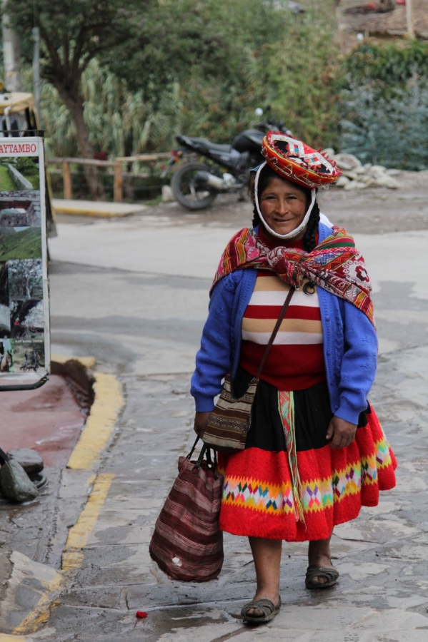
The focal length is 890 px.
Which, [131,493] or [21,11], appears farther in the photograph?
[21,11]

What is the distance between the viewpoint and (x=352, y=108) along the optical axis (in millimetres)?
18828

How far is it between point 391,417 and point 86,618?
2.65 metres

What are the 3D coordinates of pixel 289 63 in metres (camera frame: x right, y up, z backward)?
(1.63, 5.56, -19.31)

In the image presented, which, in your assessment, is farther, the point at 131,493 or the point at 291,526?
the point at 131,493

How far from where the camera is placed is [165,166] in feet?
62.5

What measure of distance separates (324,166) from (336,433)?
2.87 feet

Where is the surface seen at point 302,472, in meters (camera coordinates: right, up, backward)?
(0.29, -0.50, -2.96)

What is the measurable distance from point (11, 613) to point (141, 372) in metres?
3.53

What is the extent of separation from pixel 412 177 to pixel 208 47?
4.65 m

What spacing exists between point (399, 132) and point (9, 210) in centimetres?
1519

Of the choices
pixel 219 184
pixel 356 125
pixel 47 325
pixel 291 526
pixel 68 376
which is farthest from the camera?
pixel 356 125

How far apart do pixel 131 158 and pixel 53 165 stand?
3.73 meters

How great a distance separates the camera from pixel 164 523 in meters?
3.06

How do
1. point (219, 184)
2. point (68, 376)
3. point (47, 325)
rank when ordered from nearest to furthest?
point (47, 325) < point (68, 376) < point (219, 184)

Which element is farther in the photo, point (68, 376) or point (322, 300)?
point (68, 376)

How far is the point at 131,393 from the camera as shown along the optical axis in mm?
6137

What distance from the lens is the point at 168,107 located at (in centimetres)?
2119

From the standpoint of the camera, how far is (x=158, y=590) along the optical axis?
11.1ft

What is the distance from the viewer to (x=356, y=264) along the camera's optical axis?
297cm

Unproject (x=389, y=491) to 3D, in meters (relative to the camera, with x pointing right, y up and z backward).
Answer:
(0.83, -0.81, -4.23)

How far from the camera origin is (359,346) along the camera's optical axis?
2906mm

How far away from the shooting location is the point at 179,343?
7.34 meters
